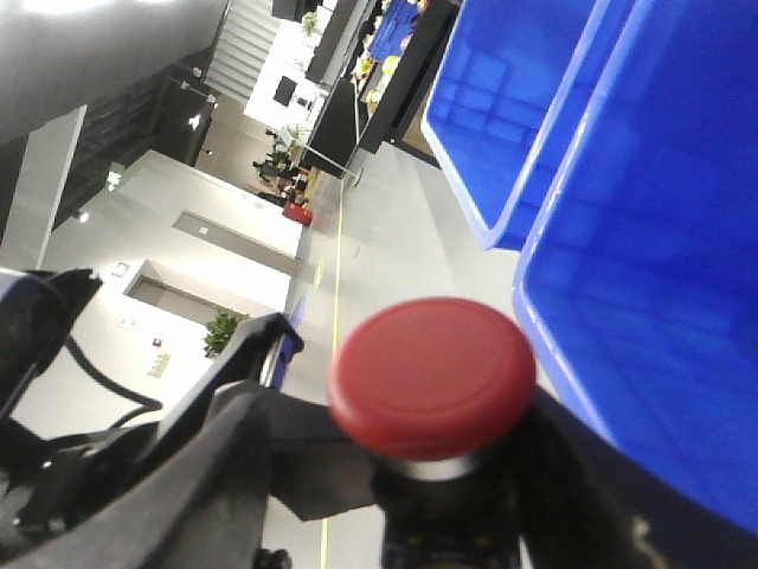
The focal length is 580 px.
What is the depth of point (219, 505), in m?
0.080
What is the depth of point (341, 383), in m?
0.102
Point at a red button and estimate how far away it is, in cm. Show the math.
Position in the image: (432, 378)
Opposite edges: (329, 378), (534, 378)
Size in pixels = 534 - 329 = 205 px
Actual size ≈ 3.5 cm
Depth = focal length × actual size / size in pixels = 580 × 3.5 / 205 = 9.9 cm
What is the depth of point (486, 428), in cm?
9.2
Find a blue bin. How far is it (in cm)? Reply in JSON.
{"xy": [637, 275], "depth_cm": 33.5}
